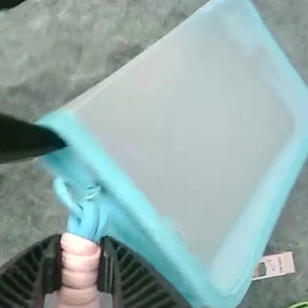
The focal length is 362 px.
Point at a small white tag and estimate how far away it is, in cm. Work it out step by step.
Location: (275, 265)
Edges: (270, 255), (274, 276)
Apparent size = sqrt((274 - 270)**2 + (276 - 255)**2) = 21 px
Real size ~ 1.5 cm
Distance = focal length * real size / apparent size = 362 * 1.5 / 21 = 25.9 cm
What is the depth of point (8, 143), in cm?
13.7
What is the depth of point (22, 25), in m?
0.26
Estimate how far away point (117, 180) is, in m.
0.16
